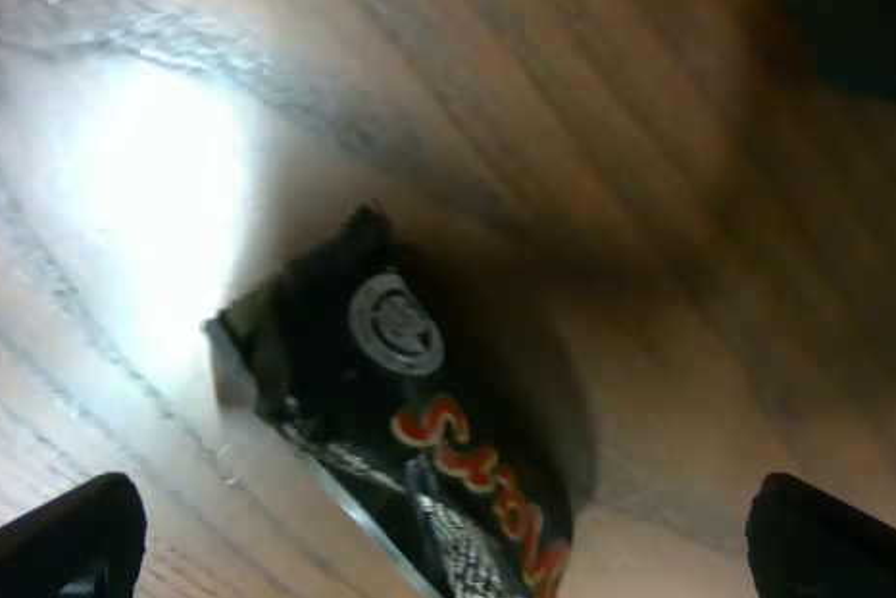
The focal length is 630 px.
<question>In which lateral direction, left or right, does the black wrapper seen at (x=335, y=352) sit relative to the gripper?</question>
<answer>left</answer>
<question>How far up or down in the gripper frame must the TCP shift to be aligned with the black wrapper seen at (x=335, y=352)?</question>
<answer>1.2 inches up</answer>
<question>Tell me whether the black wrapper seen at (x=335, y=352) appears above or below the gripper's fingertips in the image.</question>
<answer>above</answer>
